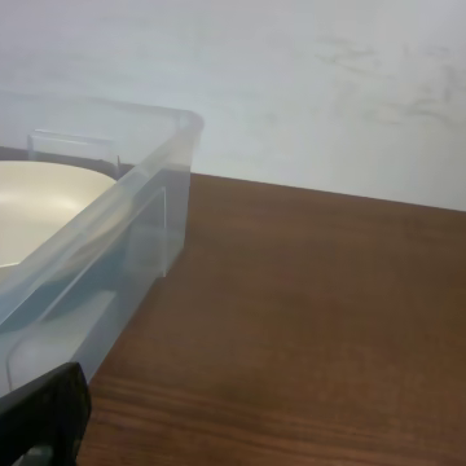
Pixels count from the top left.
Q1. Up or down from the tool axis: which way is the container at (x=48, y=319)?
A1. Down.

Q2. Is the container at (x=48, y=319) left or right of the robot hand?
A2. left

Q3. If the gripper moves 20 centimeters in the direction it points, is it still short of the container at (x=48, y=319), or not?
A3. No.

